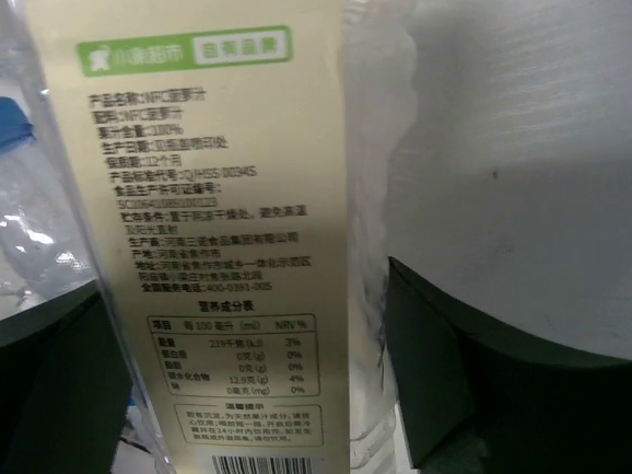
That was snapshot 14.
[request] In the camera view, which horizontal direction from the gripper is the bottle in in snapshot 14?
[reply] left
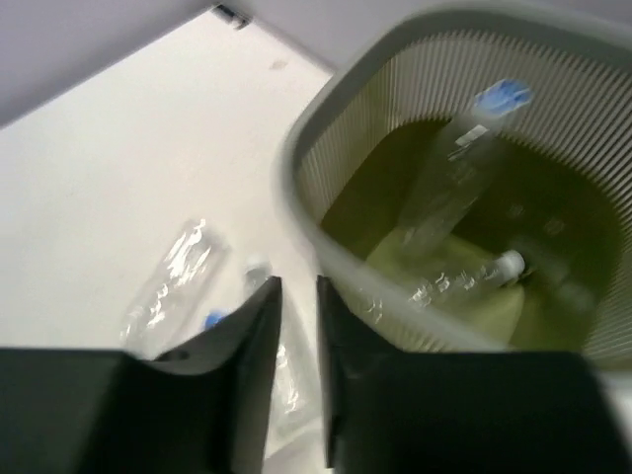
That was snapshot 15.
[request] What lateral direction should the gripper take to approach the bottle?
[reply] right
